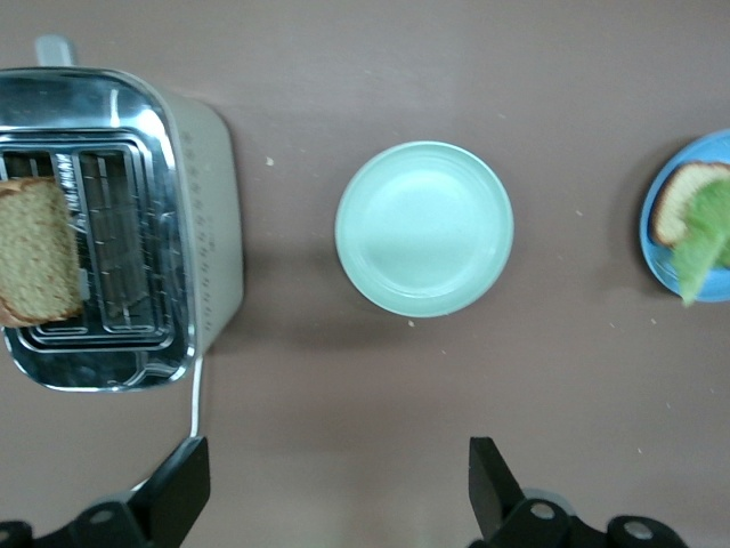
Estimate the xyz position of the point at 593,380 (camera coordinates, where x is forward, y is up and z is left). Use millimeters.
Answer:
(580, -135, -297)

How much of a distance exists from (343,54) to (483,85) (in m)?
0.155

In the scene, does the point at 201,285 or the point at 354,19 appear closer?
the point at 201,285

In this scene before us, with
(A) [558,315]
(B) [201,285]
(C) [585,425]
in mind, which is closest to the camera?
(B) [201,285]

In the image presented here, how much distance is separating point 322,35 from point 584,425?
0.585 m

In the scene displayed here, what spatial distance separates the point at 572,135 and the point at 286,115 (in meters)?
0.322

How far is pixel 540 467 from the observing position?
2.004 ft

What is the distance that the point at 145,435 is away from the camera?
1.888ft

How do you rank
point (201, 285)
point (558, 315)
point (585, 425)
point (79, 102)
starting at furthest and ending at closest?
point (585, 425)
point (558, 315)
point (201, 285)
point (79, 102)

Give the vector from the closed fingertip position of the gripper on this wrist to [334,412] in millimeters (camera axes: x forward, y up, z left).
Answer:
(413, -113, 34)

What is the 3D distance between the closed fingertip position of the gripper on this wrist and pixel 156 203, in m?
0.246

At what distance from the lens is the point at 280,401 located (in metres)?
0.570

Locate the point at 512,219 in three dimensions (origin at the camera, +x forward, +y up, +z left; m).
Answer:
(0.493, 0.066, -0.161)

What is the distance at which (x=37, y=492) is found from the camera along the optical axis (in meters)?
0.590

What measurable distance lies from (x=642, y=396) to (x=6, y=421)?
834mm

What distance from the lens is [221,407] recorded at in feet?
1.869

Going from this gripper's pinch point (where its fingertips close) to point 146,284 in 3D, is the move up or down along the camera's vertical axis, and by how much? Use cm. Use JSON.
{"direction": "up", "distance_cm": 5.7}

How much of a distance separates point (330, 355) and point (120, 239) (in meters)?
0.285

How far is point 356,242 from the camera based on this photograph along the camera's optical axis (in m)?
0.509

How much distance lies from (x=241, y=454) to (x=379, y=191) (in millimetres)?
391

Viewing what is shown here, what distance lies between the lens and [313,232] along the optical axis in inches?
20.34

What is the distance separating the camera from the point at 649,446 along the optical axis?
1.997ft

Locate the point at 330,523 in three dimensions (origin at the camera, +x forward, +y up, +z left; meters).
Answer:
(0.621, -0.346, 0.055)

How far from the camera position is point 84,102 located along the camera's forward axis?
0.994ft

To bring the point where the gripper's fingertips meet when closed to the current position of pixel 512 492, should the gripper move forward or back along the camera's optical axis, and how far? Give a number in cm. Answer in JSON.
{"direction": "back", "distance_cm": 4.9}

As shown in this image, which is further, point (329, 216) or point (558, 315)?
point (558, 315)

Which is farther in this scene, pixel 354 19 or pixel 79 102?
pixel 354 19
